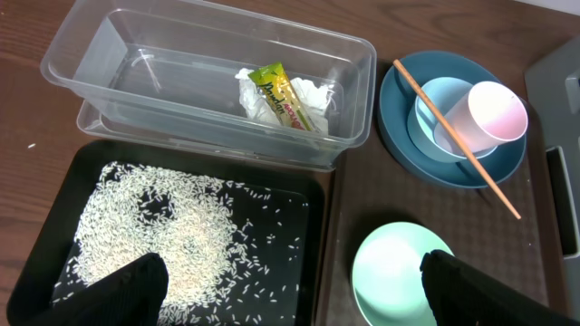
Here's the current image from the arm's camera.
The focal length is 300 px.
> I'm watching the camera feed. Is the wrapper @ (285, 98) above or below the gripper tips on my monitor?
The wrapper @ (285, 98) appears above the gripper tips in the picture.
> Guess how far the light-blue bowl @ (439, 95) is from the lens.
389 mm.
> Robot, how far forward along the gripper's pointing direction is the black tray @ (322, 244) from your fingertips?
About 192 mm, forward only.
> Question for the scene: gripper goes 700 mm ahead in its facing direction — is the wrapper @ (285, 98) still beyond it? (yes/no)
No
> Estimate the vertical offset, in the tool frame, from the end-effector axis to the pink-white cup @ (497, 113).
Move 29 mm down.
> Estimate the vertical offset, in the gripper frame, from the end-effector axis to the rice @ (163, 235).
The up/down offset of the rice @ (163, 235) from the tool axis, in the tool frame, is 143 mm down.
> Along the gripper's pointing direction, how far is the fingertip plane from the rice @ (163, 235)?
Approx. 185 mm.
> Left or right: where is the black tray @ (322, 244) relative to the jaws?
Right, as far as I can tell.
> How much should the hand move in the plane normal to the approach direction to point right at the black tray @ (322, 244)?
The gripper should go 35 mm right and 160 mm down.
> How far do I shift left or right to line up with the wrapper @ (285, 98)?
Probably 7 mm left.
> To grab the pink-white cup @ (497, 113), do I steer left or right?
Going by the photo, right.
